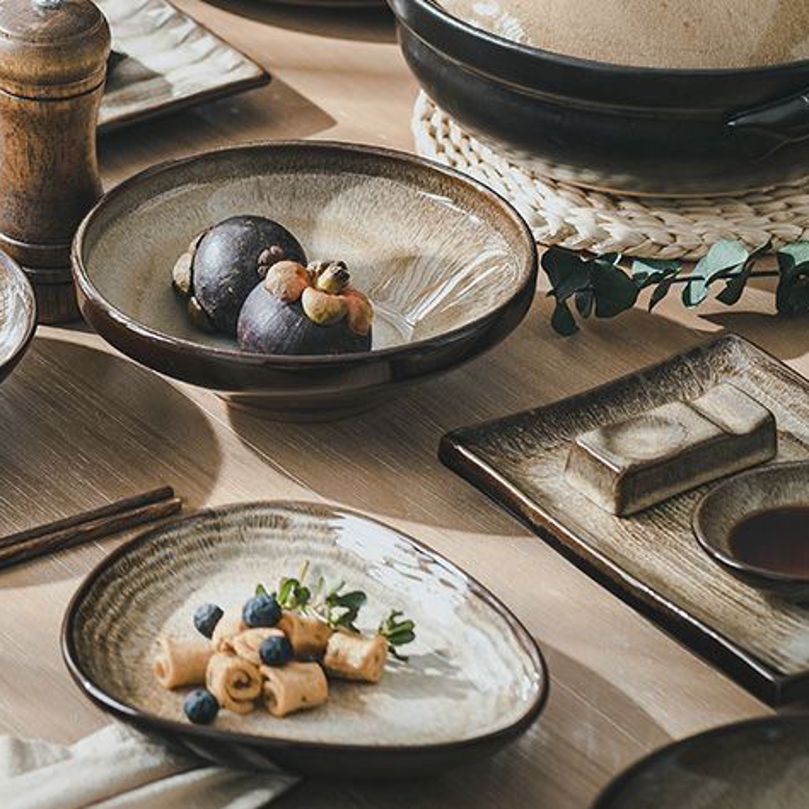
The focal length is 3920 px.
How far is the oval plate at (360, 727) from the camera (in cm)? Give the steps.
Opposite edges: (60, 645), (538, 645)
Real size ~ 18.0 cm
Apparent size = 538 - 60 = 478 px
Distance = focal length * real size / apparent size = 3920 * 18.0 / 478 = 147.6 cm
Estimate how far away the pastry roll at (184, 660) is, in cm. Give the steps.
Opposite edges: (155, 651), (216, 651)
Real size ~ 2.3 cm
Apparent size = 216 - 155 = 61 px
Distance = focal length * real size / apparent size = 3920 * 2.3 / 61 = 147.8 cm
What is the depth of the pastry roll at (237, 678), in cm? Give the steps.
Opposite edges: (234, 653), (234, 712)
Real size ~ 2.2 cm
Apparent size = 712 - 653 = 59 px
Distance = focal length * real size / apparent size = 3920 * 2.2 / 59 = 146.2 cm
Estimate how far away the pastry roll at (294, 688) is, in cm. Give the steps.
Opposite edges: (263, 687), (328, 687)
Real size ~ 2.4 cm
Apparent size = 328 - 263 = 65 px
Distance = focal length * real size / apparent size = 3920 * 2.4 / 65 = 144.7 cm
